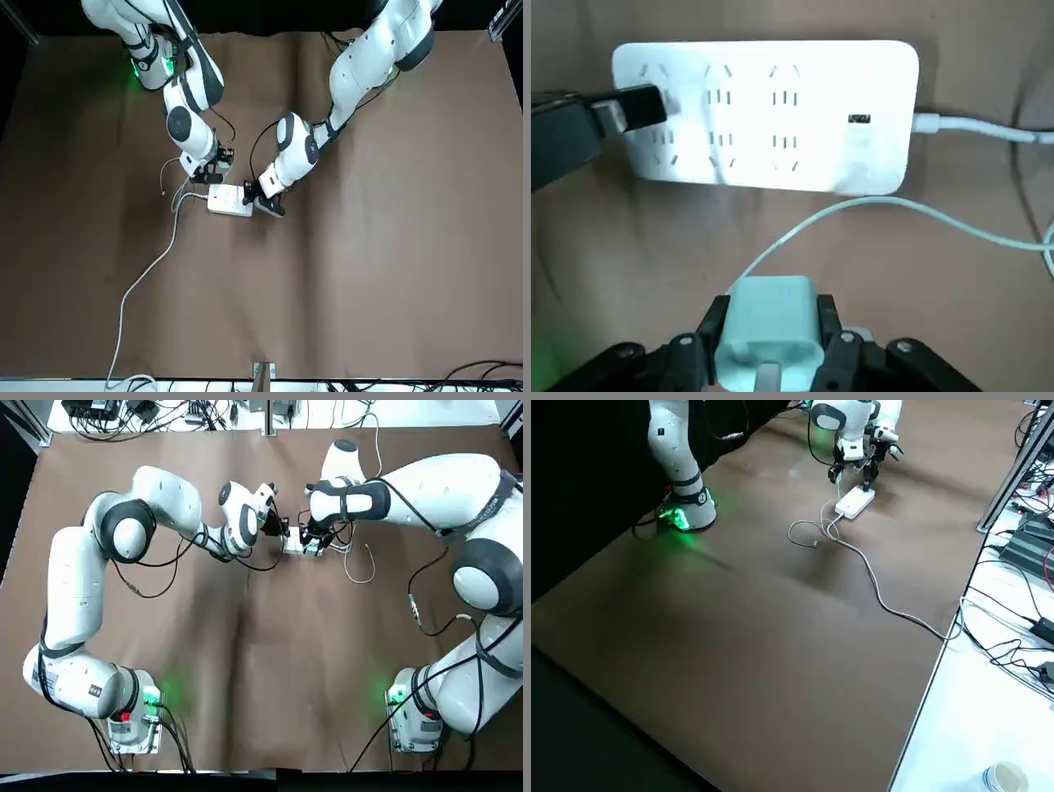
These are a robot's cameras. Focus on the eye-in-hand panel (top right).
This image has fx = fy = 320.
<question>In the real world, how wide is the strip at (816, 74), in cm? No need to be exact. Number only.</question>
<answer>9</answer>
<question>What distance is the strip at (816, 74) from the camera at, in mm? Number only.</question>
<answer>176</answer>
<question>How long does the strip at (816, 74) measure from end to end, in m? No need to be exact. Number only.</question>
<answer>0.16</answer>
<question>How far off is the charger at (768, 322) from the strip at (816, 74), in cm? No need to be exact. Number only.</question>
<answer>13</answer>
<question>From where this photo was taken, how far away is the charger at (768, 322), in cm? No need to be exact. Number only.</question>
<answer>12</answer>
